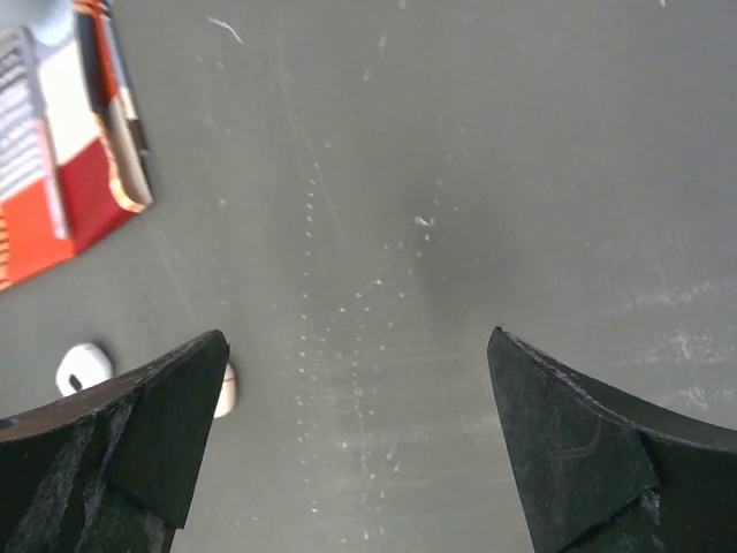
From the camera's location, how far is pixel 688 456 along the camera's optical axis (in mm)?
59

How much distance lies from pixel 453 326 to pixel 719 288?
0.141 m

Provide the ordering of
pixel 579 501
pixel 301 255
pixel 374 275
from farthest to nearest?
1. pixel 301 255
2. pixel 374 275
3. pixel 579 501

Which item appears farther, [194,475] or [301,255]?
[301,255]

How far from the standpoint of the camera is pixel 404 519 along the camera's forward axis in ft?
0.985

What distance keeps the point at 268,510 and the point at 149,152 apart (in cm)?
30.5

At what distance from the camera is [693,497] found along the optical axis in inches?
2.30

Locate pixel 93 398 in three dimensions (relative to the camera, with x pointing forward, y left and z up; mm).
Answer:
(88, 54, -23)

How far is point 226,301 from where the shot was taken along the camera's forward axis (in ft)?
1.149

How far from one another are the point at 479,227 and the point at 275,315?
15.9cm

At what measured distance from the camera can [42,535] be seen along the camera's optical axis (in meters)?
0.066

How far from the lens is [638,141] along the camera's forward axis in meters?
0.243

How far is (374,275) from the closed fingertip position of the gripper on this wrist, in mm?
156

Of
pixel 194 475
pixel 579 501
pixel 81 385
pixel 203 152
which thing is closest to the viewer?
pixel 579 501

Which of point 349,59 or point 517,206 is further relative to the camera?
point 349,59

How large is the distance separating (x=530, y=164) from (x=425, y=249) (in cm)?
8.0

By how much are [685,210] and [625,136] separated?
0.165ft

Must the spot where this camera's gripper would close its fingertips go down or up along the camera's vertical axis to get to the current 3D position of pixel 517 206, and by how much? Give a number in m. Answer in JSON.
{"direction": "up", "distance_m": 0.064}

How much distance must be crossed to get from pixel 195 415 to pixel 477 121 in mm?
233

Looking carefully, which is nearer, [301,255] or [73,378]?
[301,255]

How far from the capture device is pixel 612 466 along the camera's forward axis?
7.7cm

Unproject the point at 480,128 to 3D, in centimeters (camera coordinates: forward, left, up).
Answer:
(27.5, -6.9, 9.3)

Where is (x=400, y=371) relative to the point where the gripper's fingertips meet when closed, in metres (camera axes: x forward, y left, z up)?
(0.150, -0.025, -0.040)

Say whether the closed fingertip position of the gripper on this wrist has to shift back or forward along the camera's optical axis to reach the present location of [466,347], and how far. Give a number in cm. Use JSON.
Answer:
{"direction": "forward", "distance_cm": 13.2}

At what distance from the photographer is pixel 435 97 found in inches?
11.18

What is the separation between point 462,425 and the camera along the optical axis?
0.284 meters

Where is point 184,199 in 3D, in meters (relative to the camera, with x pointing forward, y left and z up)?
(0.363, 0.148, 0.065)
